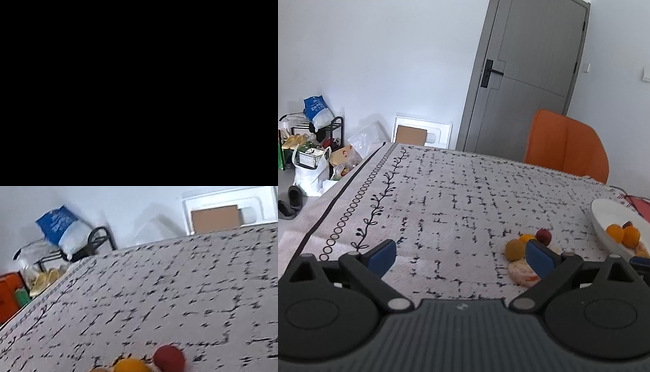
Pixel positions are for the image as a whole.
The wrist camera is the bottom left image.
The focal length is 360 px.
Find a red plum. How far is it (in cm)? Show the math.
Location: (170, 361)
Opposite edges: (153, 361), (186, 361)
Size in the image = 186 - 153 = 33 px
Actual size: about 2.4 cm
Depth = focal length * actual size / size in the image = 360 * 2.4 / 33 = 26.2 cm
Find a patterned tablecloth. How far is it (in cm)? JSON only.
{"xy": [229, 287], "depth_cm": 35.0}
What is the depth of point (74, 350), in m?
0.33
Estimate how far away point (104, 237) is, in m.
1.92
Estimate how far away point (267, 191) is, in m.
1.58
